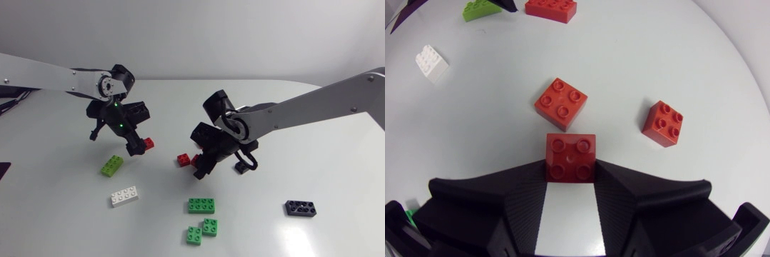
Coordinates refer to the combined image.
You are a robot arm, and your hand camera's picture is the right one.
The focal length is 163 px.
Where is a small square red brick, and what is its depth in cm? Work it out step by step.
Location: (570, 157)
Edge pixels: (545, 157), (595, 157)
Apparent size = 595 − 545 = 50 px
Real size ≈ 3.2 cm
Distance = focal length × real size ÷ apparent size = 163 × 3.2 ÷ 50 = 10.4 cm
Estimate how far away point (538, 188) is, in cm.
8.3
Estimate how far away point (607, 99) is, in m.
0.152
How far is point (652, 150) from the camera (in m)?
0.140
